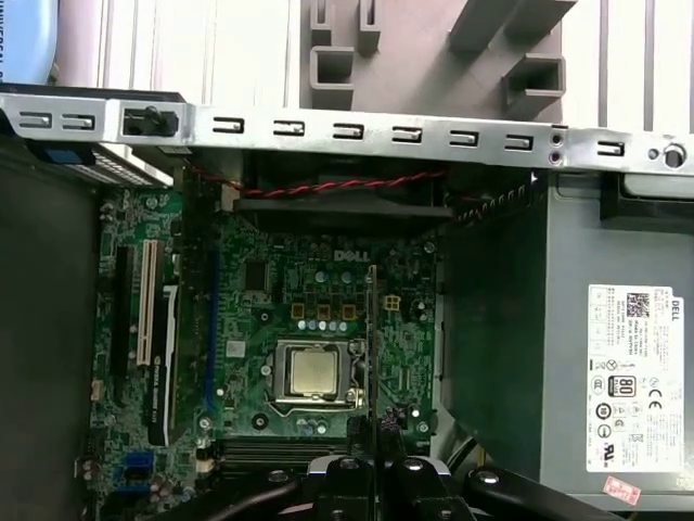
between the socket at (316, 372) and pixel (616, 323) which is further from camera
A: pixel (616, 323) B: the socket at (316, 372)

B

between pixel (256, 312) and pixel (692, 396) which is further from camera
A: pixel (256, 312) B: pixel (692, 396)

A

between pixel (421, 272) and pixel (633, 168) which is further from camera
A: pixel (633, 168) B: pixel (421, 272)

B

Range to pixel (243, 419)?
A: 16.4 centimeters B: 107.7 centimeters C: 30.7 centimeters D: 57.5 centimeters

C

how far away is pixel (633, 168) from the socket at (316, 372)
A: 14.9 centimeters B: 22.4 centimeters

B

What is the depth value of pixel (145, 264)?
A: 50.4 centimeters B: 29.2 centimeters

B

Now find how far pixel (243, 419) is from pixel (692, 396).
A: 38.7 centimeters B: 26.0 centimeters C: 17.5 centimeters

B

